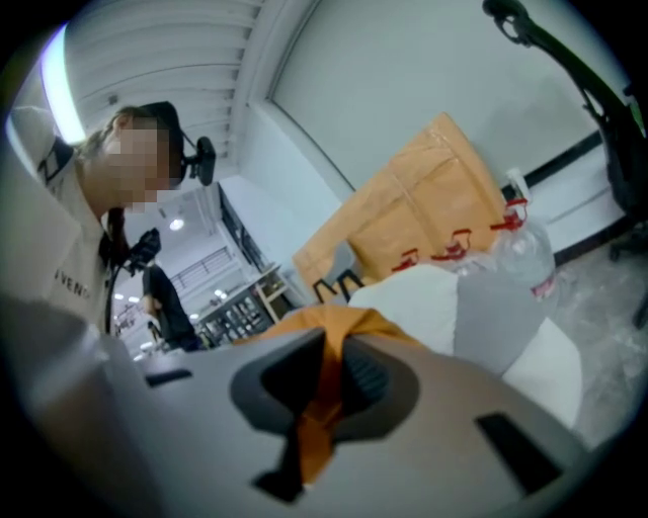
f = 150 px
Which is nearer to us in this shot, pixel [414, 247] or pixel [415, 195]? pixel [415, 195]
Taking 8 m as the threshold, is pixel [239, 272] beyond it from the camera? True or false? false
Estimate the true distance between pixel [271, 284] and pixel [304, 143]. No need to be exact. about 1.98 m
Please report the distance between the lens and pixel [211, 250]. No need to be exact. about 5.65 m
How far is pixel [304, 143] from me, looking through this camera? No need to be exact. about 1.18 m
